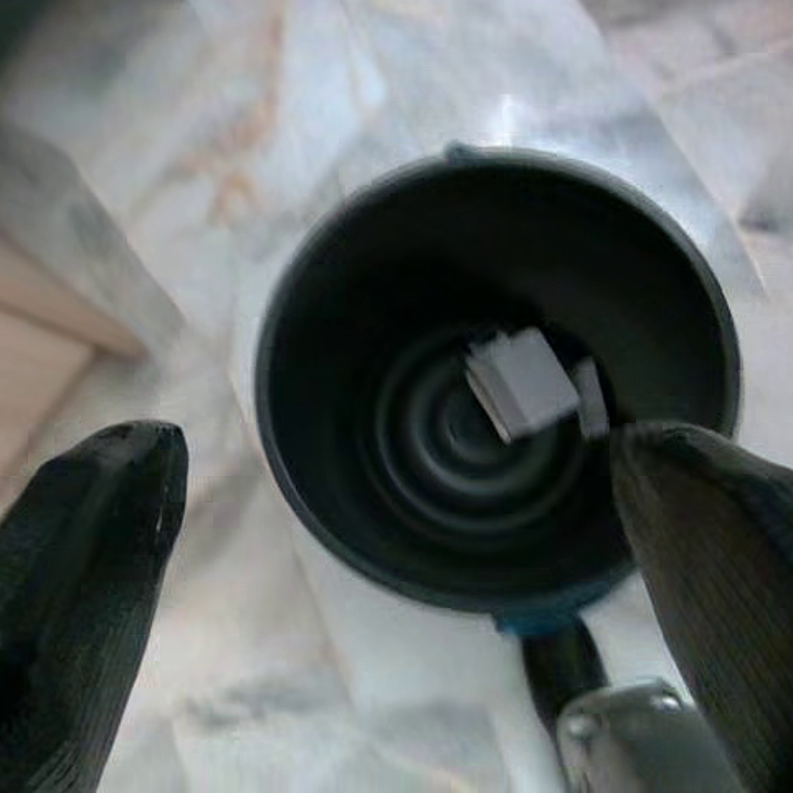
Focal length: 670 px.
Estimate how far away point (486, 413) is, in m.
0.683
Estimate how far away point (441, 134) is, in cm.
76.3
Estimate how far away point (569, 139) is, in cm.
73.4
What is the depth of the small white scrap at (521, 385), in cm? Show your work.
Actual size: about 9.9 cm
Edges: (497, 336), (542, 426)
Apparent size = sqrt((542 - 497)^2 + (426 - 336)^2) = 101 px
Depth = focal length * actual size / apparent size = 670 * 9.9 / 101 = 65.7 cm
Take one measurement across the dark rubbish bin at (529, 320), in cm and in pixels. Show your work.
Actual size: about 28.7 cm
Edges: (351, 563), (629, 187)
Apparent size = sqrt((629 - 351)^2 + (563 - 187)^2) = 468 px
